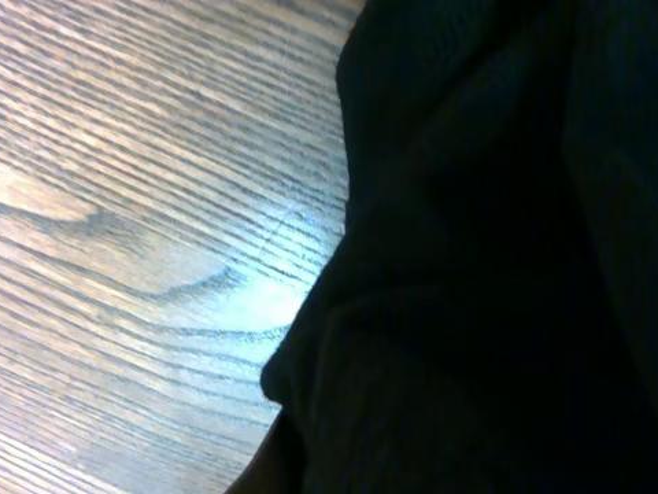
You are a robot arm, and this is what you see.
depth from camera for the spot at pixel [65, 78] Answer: About 108 mm.
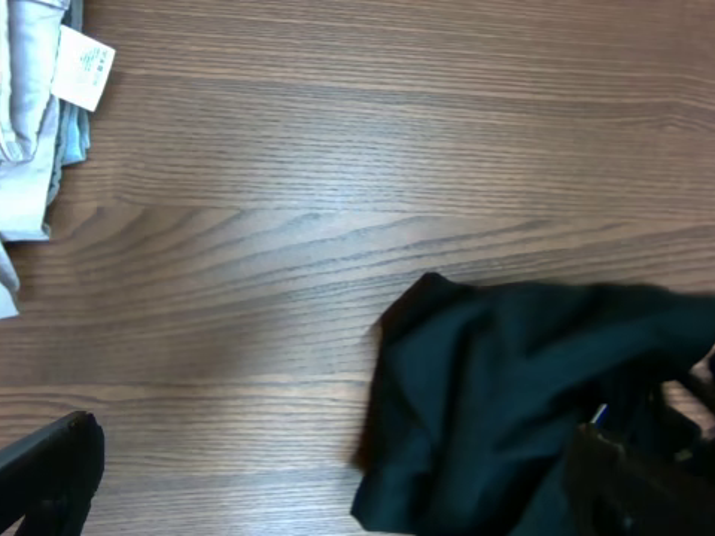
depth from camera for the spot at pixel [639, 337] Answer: About 339 mm.
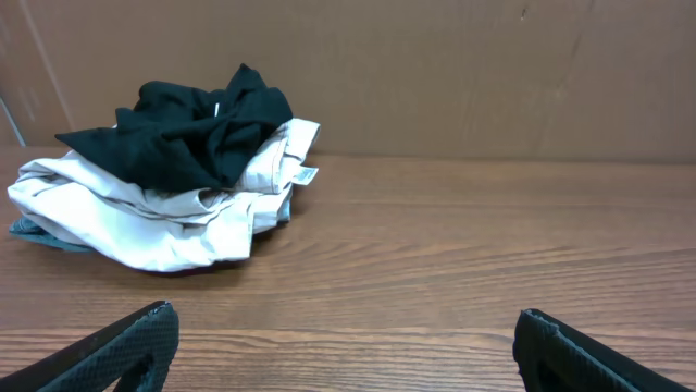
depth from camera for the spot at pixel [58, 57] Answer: About 536 mm.
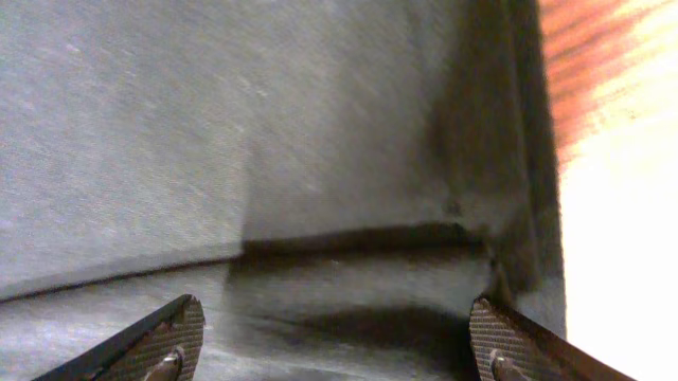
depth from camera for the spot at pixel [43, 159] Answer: About 123 mm.
